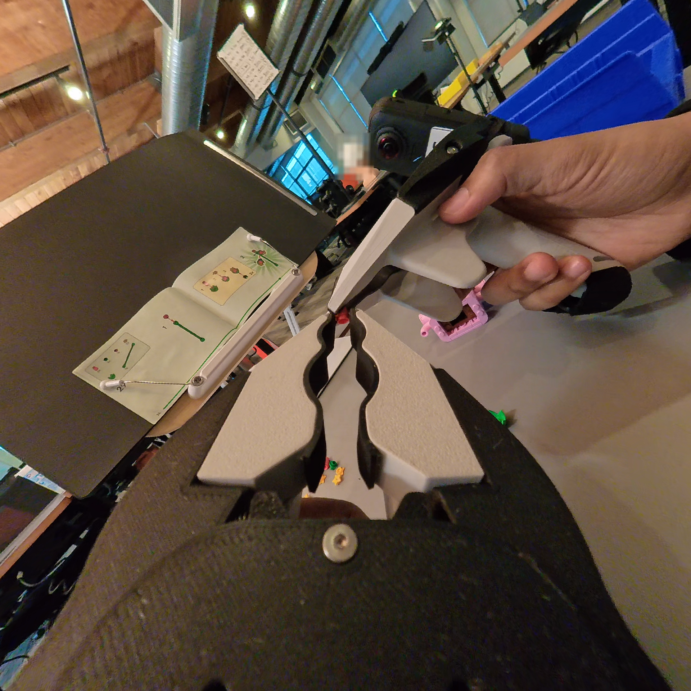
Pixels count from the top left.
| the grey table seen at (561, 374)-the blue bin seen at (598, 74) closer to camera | The grey table |
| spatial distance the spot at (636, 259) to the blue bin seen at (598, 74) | 7.4 inches |
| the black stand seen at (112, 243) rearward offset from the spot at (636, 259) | 8.0 inches |
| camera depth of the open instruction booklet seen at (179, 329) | 13.4 inches |
